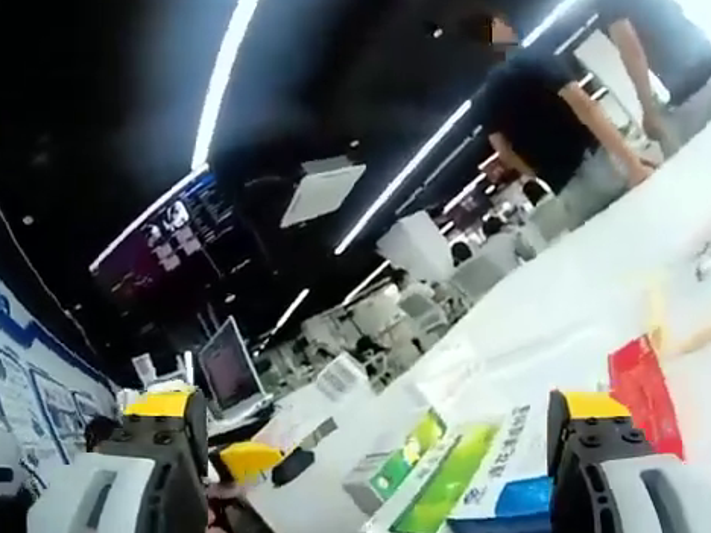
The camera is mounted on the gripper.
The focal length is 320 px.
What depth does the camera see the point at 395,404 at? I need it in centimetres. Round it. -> It's roughly 57cm from the lens.
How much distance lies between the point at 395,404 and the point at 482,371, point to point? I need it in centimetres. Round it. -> 20cm or so.
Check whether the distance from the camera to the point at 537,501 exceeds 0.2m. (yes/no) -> No.
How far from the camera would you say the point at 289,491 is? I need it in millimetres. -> Its depth is about 418mm.
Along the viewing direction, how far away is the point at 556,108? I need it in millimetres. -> Its depth is about 850mm.
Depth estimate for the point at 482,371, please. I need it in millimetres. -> Roughly 444mm from the viewpoint.
